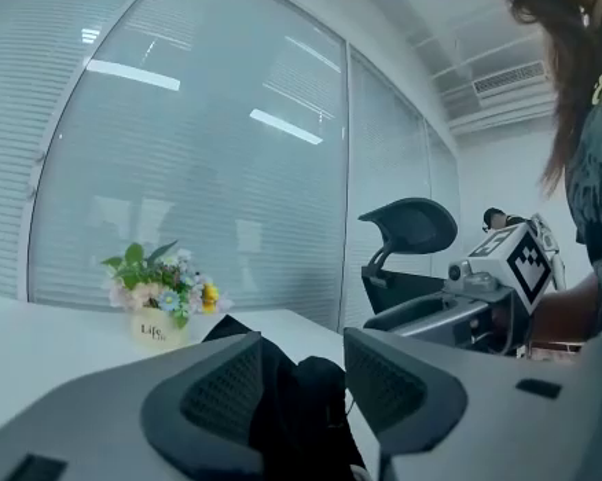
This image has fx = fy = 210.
Input: What is the depth value of pixel [314, 334]?
Output: 20.6 inches
Input: What's the depth to pixel [219, 84]?
Output: 23.0 inches
Input: am i right that pixel [221, 379] is further from camera than pixel [337, 252]
Output: No
Input: the depth at pixel [443, 112]?
Output: 76.7 inches
Input: distance from camera to pixel [264, 136]?
Output: 27.3 inches
Input: Pixel [190, 263] is less than 9 inches from camera, true?
Output: No
Input: Tell me how far it is between pixel [221, 379] and pixel [443, 112].
Output: 119.2 inches
